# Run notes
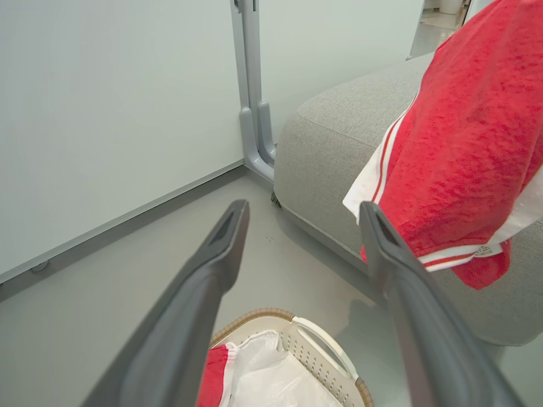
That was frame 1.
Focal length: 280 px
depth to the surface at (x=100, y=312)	57.8 cm
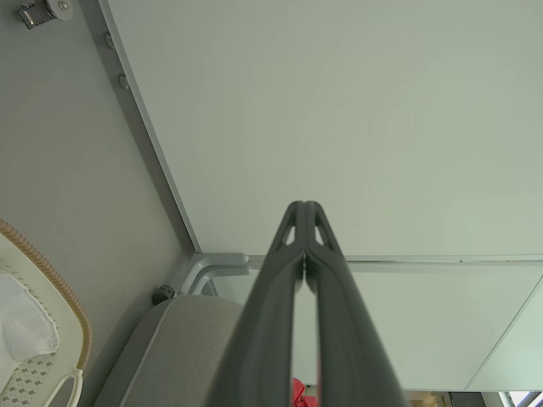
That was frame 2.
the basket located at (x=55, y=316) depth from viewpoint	42.3 cm
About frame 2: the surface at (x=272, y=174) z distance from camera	72.5 cm
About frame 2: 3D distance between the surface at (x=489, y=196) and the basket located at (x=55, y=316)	91.0 cm
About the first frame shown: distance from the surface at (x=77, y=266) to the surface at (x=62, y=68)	42.6 cm
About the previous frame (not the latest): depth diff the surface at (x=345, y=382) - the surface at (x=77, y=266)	-29.4 cm
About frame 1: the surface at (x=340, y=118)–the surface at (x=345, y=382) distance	41.5 cm
